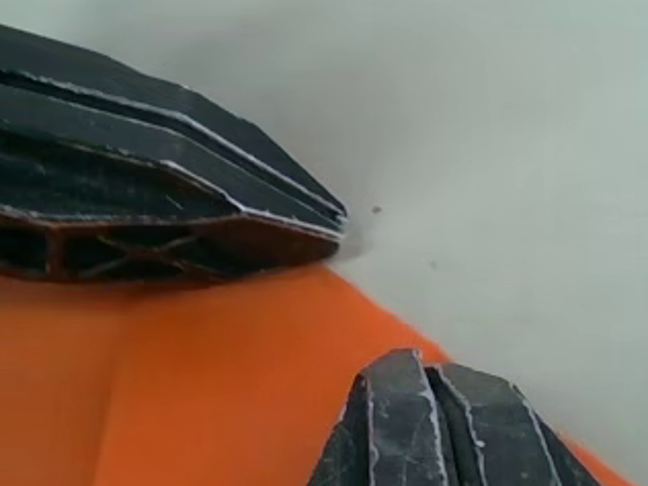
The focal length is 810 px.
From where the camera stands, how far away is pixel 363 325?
0.383ft

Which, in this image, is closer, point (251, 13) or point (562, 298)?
point (562, 298)

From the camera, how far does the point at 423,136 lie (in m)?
0.133

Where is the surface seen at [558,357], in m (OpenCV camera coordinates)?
(0.032, 0.015, 0.105)

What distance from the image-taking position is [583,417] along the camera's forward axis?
9.9cm

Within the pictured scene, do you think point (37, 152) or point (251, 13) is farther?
point (251, 13)

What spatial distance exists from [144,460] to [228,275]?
0.097 ft

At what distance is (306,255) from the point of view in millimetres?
121

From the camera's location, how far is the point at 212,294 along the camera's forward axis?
122mm

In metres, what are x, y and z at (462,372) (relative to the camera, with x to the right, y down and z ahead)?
(0.014, 0.013, 0.082)

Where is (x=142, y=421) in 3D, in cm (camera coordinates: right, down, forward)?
(-2.5, 2.5, 11.1)

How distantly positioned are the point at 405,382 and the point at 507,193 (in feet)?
0.170

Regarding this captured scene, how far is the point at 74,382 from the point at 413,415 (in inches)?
2.42

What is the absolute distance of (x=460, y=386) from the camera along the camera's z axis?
0.079m

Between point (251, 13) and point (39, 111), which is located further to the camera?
point (251, 13)

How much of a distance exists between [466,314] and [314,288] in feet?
0.077

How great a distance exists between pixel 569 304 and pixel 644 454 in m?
0.024

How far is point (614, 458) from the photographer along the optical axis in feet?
0.313

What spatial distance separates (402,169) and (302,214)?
21mm

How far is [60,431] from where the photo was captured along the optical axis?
0.366 feet

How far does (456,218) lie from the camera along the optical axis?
4.79 inches
